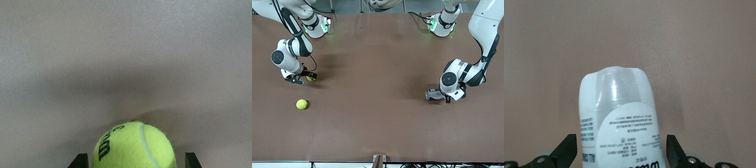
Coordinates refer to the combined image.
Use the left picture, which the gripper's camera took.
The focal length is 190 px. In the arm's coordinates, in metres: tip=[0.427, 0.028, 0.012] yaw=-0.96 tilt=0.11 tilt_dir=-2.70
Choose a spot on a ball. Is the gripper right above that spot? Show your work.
Ball: pixel (134, 164)
Spot straight below the gripper: (136, 158)
Gap right in the image ≈ 0.002 m
Gap up in the image ≈ 0.020 m, after correcting for the viewing angle (in raw pixels, the point is below the landing spot)
Image right, in the arm's axes = (cos(yaw), sin(yaw)) = (cos(-0.96), sin(-0.96)) = (0.574, -0.819)
Image up, in the arm's axes = (-sin(yaw), cos(yaw)) = (0.819, 0.574)
Move = gap right * image right + gap up * image up = 0.002 * (0.574, -0.819) + 0.020 * (0.819, 0.574) = (0.018, 0.010) m
Goal = tip + move = (0.427, 0.028) + (0.018, 0.010) = (0.445, 0.038) m
Distance to move = sqrt(0.018^2 + 0.010^2) = 0.021 m
Lined up (within 0.02 m)? 0.021 >= 0.02, so no
